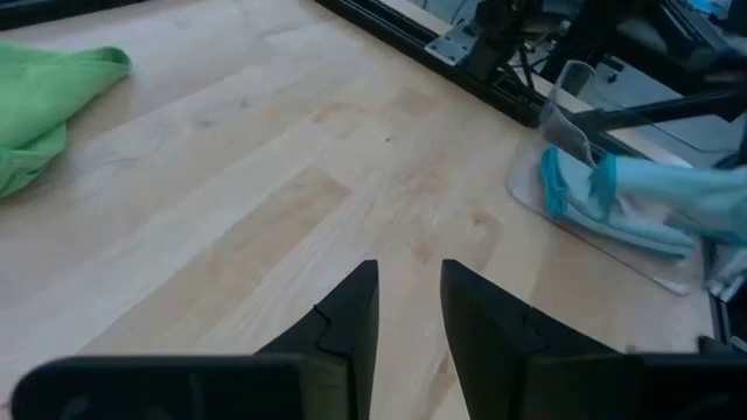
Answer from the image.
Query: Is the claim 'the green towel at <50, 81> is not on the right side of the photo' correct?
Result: yes
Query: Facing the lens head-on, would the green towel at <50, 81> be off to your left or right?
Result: right
